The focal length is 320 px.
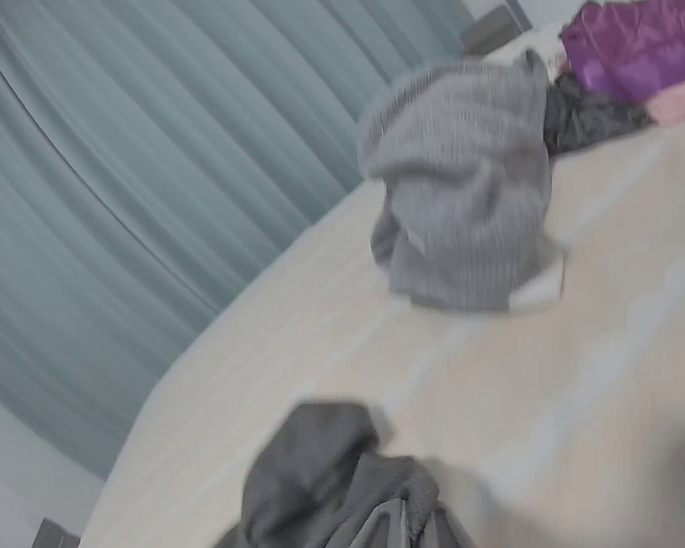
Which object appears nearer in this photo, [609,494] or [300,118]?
[609,494]

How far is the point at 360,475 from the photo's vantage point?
0.354 ft

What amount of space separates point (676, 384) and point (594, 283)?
2.53 inches

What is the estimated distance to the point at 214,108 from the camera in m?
1.20

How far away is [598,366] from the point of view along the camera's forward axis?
3.38 inches

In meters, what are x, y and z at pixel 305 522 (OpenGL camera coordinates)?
(-0.020, -0.101, -0.107)

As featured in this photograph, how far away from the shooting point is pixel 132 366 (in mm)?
1476

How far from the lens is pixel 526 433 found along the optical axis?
0.09 meters

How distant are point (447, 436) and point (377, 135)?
0.718 feet

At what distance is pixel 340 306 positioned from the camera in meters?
0.30

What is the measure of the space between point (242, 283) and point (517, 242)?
54.65 inches

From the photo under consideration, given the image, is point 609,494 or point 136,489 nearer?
point 609,494

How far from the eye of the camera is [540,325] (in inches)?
4.74

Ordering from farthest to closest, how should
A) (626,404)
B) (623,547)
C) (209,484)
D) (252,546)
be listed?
(209,484) > (252,546) > (626,404) > (623,547)

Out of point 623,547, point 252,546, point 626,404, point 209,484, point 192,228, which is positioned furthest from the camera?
point 192,228

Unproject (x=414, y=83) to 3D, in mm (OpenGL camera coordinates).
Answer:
(52, 156, -240)

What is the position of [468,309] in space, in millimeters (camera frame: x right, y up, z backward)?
(67, -18, -160)

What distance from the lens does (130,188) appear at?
49.25 inches

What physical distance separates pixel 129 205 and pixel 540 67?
4.889 feet

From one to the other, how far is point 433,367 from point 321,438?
6.5 centimetres

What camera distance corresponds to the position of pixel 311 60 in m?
1.18

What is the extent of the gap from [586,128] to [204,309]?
1.50 metres

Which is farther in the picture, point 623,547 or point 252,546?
point 252,546
